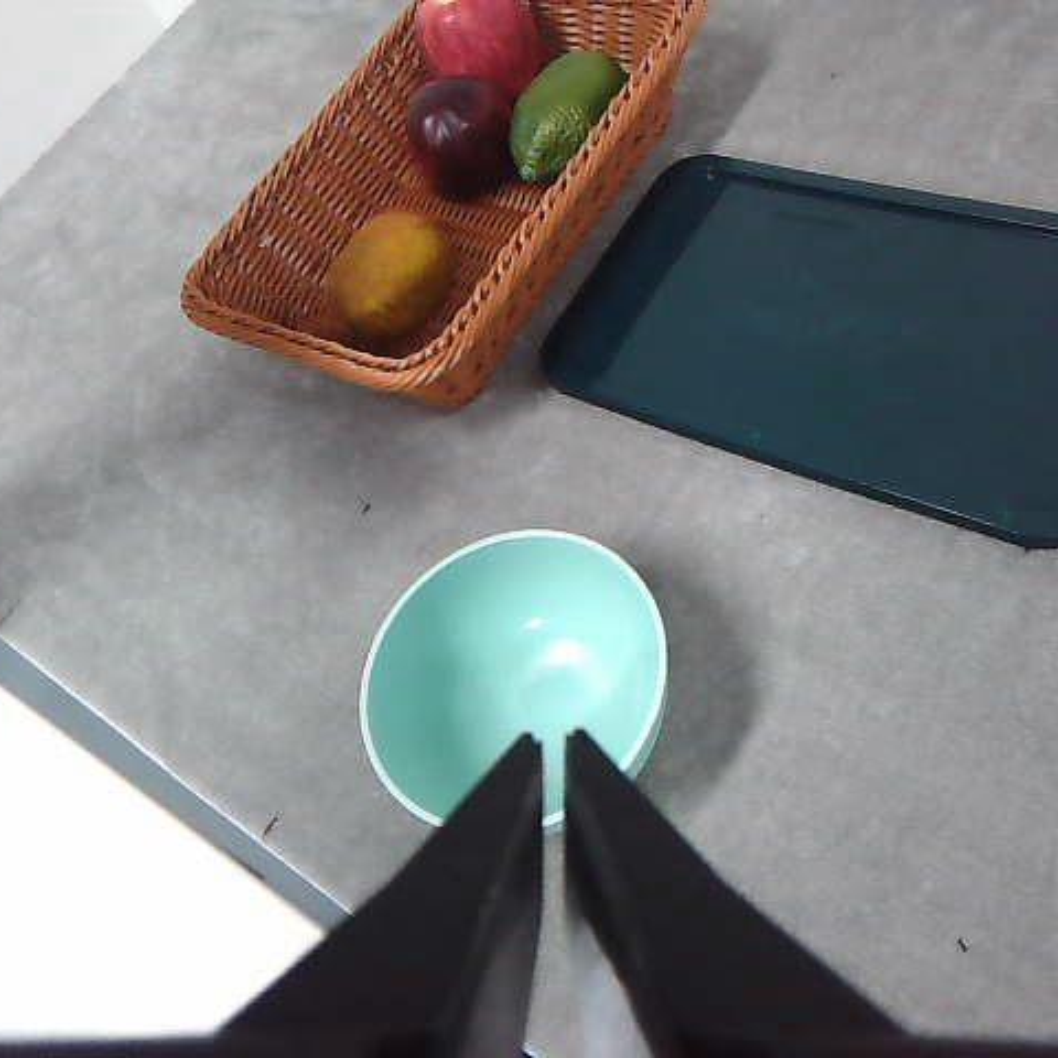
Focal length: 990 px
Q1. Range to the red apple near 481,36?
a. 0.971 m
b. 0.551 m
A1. b

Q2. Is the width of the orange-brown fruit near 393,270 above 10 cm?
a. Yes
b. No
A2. b

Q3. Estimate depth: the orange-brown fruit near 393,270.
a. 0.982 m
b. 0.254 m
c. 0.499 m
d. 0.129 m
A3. c

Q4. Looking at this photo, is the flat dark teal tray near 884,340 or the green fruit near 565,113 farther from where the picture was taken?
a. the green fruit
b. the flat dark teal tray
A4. a

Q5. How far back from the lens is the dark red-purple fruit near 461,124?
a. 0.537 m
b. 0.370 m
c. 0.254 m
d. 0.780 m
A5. a

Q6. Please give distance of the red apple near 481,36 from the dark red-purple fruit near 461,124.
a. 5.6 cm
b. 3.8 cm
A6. a

